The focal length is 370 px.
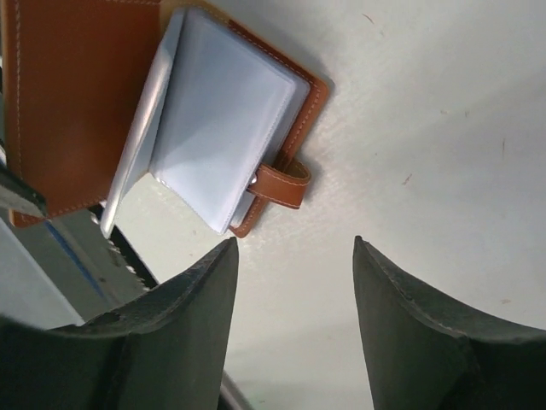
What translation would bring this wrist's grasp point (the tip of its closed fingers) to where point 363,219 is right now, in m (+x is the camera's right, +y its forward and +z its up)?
(0.037, 0.035, 0.010)

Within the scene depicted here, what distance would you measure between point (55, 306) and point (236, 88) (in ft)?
1.11

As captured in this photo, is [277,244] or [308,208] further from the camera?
[277,244]

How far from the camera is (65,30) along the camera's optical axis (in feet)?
0.44

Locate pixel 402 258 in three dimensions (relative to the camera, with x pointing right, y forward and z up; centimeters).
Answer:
(6.6, 18.3, -2.7)

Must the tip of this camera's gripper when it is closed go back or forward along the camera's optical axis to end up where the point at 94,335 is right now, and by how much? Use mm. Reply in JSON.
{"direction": "back", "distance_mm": 92}

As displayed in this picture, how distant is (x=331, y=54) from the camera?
0.16 meters

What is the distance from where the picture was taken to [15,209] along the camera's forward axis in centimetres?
14.9

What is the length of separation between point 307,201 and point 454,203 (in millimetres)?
72

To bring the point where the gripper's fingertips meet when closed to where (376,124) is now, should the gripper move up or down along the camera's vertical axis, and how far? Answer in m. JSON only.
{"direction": "up", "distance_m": 0.053}

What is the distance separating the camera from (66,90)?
0.15m

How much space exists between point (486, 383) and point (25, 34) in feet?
0.52

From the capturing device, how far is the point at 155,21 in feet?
0.53

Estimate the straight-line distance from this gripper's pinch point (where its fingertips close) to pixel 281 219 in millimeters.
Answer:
61

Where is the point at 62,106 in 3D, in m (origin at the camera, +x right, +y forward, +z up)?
(-0.083, 0.150, 0.039)

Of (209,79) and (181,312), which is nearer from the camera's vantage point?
(181,312)

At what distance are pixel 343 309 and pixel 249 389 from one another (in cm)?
13.4

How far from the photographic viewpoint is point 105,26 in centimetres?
14.6

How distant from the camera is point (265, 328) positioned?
0.841 ft

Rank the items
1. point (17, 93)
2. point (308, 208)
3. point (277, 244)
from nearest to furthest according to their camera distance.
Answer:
1. point (17, 93)
2. point (308, 208)
3. point (277, 244)

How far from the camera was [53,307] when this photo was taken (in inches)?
15.34

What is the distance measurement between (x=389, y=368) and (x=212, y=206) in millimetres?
132

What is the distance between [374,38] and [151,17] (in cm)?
9.5

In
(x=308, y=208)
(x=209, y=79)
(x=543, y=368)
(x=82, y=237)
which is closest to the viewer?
(x=543, y=368)

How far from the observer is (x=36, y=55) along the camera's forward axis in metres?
0.13

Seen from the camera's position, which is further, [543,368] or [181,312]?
[181,312]

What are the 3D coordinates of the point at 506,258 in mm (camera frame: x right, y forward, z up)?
(106, 159, -24)
